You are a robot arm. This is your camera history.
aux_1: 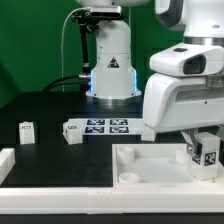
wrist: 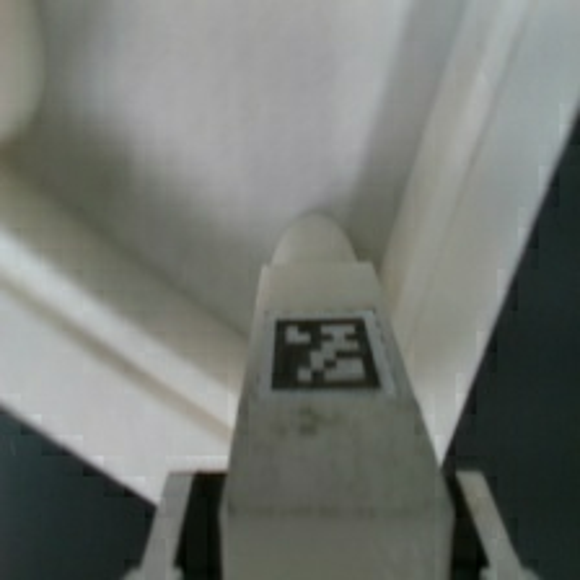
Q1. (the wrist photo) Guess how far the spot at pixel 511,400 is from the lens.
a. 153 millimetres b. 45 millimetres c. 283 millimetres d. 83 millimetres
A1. a

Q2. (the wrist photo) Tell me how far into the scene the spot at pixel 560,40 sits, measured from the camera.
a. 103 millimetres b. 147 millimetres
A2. a

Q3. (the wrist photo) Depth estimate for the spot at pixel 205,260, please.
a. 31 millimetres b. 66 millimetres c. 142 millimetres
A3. c

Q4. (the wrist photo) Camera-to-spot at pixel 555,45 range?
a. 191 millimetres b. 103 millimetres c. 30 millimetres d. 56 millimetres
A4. b

